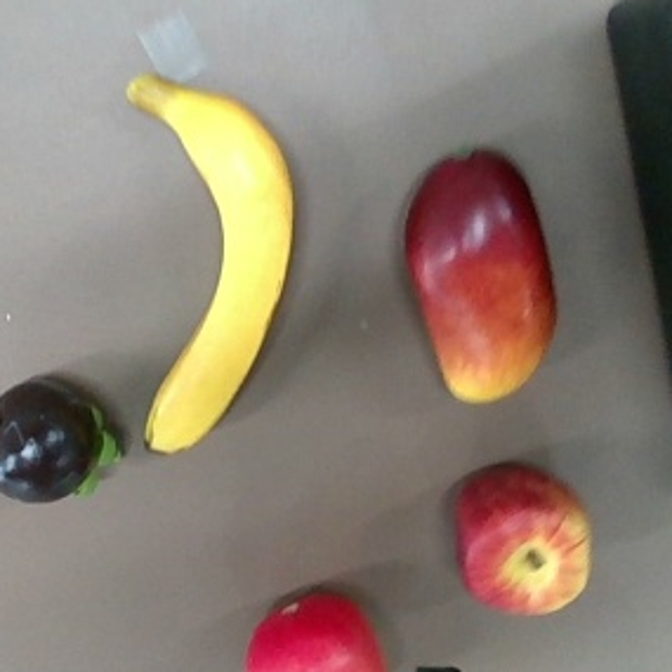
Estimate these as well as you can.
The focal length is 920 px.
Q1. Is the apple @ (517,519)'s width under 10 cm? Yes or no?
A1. yes

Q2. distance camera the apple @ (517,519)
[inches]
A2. about 17.4 in

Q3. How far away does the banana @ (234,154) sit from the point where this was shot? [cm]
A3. about 42.2 cm

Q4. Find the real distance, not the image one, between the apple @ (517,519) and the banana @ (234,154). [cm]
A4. about 22.2 cm

